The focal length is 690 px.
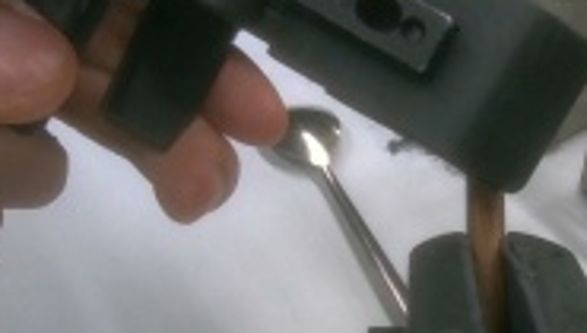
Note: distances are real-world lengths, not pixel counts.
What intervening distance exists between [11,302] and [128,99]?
0.16m

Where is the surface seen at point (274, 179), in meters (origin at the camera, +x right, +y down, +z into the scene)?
(-0.007, 0.006, 0.303)

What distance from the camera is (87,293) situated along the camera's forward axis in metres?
0.27

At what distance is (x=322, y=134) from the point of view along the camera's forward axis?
1.039ft

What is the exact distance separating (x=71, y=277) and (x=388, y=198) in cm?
12.5

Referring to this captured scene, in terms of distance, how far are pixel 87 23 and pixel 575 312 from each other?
100 mm

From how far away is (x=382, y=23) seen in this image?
94 millimetres

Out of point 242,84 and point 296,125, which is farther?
point 296,125

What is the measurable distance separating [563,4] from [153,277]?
18.1 cm

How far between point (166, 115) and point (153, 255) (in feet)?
0.48

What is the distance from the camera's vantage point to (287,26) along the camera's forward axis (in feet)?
0.34

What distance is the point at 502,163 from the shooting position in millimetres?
88

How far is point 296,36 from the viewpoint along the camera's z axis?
102mm

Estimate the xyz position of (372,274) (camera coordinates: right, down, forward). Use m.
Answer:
(0.030, 0.041, 0.257)

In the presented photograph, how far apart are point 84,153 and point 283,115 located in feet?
0.59

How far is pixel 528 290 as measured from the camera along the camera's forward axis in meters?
0.08

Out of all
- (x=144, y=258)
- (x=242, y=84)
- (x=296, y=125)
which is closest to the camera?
(x=242, y=84)

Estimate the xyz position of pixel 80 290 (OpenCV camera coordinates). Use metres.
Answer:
(-0.076, 0.046, 0.268)

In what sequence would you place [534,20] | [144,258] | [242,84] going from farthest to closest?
1. [144,258]
2. [242,84]
3. [534,20]

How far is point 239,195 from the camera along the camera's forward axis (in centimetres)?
29.8

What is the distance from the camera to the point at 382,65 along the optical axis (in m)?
0.10

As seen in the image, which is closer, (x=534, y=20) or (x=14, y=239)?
(x=534, y=20)
